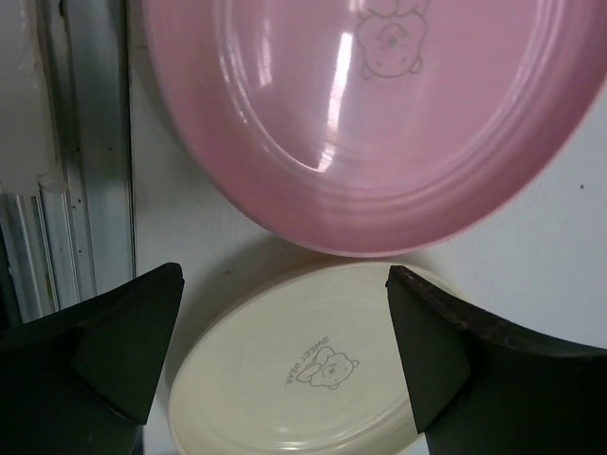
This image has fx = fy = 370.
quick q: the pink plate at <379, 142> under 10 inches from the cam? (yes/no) Yes
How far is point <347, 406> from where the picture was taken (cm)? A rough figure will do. 27 centimetres
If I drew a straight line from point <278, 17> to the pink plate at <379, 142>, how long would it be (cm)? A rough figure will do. 7 centimetres
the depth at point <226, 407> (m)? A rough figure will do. 0.24 metres
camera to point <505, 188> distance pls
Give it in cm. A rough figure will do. 19 centimetres
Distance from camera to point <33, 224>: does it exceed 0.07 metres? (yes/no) Yes
